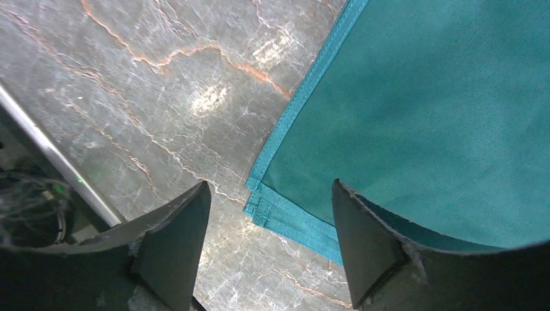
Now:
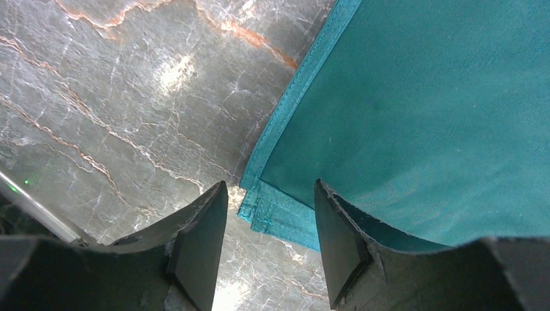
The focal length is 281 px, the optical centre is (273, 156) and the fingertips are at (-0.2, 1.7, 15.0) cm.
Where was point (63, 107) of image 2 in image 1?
[122, 121]
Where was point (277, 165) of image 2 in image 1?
[275, 172]
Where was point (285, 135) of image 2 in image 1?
[281, 148]
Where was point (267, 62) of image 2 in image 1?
[270, 93]
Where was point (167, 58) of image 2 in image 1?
[198, 88]
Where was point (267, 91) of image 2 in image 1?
[269, 114]
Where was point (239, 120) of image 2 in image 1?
[248, 135]
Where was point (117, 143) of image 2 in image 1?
[157, 149]
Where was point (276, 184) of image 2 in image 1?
[274, 186]
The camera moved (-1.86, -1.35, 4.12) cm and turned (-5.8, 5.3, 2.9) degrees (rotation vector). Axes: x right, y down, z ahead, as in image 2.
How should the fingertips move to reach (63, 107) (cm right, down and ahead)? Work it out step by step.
Match in image 1: (122, 121)
Lens distortion: small
Corrected for the turn = (122, 121) rotated by (5.8, -5.3, -2.9) degrees = (81, 98)
Shift in x = 81 - 63 = 18 px
Pixels from centre = 81 - 273 = -192 px
Depth = (focal length * move right - pixels from centre * move ahead) / shift = (281 * (-1.86) - (-192) * 4.12) / 18 = (-522.66 - (-791.04)) / 18 = 268.38 / 18 = 14.9 cm
Right of the camera = (x - centre x) * depth / focal length = (63 - 273) * 14.9 / 281 = -11.1 cm
Down from the camera = (y - centre y) * depth / focal length = (107 - 156) * 14.9 / 281 = -2.6 cm
Offset = (right, down, depth) - fingertips = (-11.1, -2.6, 14.9) - (-0.2, 1.7, 15.0) = (-10.9, -4.3, -0.1) cm
Would closing now pinch that exact spot? no
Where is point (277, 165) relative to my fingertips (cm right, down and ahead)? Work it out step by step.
Match in image 1: (275, 172)
Lens distortion: small
Corrected for the turn = (275, 172) rotated by (5.8, -5.3, -2.9) degrees = (249, 144)
Shift in x = 249 - 277 = -28 px
Pixels from centre = 249 - 273 = -24 px
Depth = (focal length * move right - pixels from centre * move ahead) / shift = (281 * (-1.86) - (-24) * 4.12) / (-28) = (-522.66 - (-98.88)) / (-28) = -423.78 / (-28) = 15.1 cm
Right of the camera = (x - centre x) * depth / focal length = (277 - 273) * 15.1 / 281 = 0.2 cm
Down from the camera = (y - centre y) * depth / focal length = (165 - 156) * 15.1 / 281 = 0.5 cm
Offset = (right, down, depth) - fingertips = (0.2, 0.5, 15.1) - (-0.2, 1.7, 15.0) = (0.4, -1.2, 0.1) cm
Would closing now pinch that exact spot? maybe
